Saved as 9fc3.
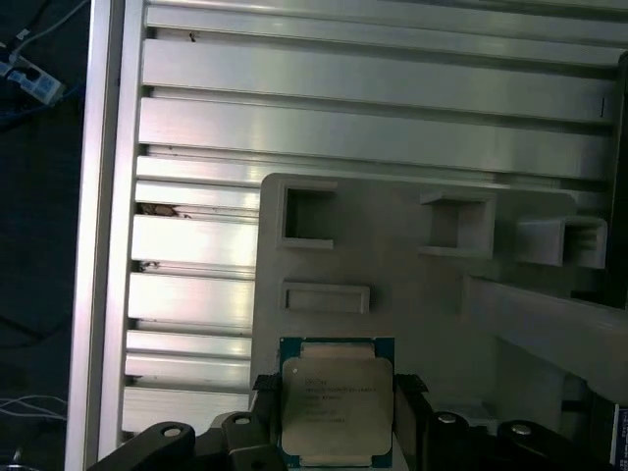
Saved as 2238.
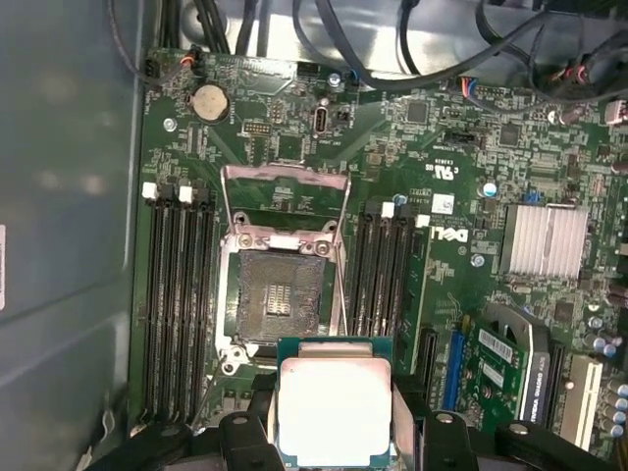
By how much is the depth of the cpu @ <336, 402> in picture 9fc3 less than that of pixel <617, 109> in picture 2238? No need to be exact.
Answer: 9 cm.
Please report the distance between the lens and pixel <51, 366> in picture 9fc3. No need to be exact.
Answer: 106 cm.
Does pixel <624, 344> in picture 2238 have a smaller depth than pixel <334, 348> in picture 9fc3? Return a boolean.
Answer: False
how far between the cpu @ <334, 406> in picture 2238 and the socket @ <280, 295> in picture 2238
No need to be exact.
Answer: 11 cm.
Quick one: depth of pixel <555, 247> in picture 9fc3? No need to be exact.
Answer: 22 cm.
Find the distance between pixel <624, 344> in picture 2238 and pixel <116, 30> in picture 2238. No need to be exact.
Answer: 35 cm.
